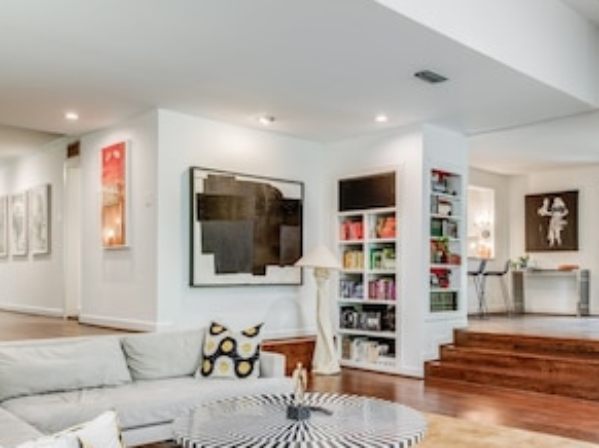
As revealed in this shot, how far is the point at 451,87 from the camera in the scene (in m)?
5.55

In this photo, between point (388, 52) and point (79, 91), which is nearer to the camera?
point (388, 52)

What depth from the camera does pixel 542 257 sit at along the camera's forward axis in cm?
1071

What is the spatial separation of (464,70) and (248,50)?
1739mm

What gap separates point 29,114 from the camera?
6.66 meters

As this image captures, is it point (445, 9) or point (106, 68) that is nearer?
point (445, 9)

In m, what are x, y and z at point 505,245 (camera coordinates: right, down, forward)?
(3.77, 0.42, 11.21)

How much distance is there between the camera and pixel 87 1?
12.8 ft

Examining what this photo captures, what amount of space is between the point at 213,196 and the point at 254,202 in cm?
59

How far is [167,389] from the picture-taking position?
3927 mm

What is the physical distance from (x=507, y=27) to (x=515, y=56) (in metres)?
0.23

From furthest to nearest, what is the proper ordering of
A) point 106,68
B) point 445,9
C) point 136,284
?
point 136,284, point 106,68, point 445,9

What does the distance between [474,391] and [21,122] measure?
18.3 ft

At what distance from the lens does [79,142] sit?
800cm

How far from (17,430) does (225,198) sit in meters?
3.96

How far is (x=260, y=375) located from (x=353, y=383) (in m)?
2.22

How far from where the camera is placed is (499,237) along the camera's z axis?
36.5 feet

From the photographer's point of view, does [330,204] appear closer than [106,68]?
No

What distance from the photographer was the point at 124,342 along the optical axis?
435 centimetres

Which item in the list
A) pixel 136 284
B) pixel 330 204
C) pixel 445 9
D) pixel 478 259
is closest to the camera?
pixel 445 9

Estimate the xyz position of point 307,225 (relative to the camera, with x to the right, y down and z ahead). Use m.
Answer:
(0.11, 0.04, 7.68)

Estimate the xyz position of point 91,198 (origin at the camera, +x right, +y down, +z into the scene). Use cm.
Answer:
(-241, -27, 743)

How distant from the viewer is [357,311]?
760cm
